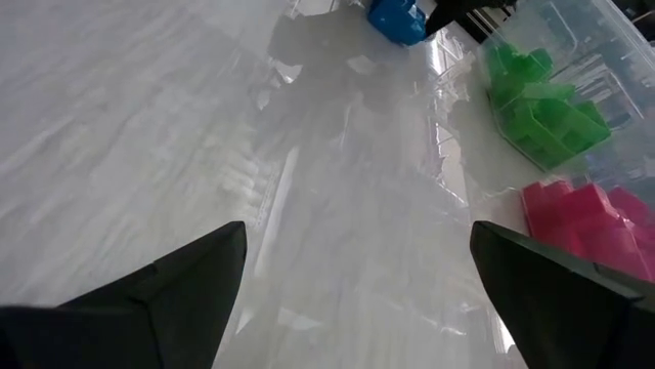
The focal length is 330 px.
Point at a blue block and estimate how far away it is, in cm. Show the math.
Location: (396, 18)
Opposite edges: (370, 23), (424, 23)
Apparent size = 424 - 370 = 54 px
Physical size: about 5.9 cm
Distance = focal length * physical size / apparent size = 330 * 5.9 / 54 = 36.1 cm
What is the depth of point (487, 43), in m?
0.53
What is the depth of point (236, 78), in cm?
19.3
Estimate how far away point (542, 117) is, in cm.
39.3
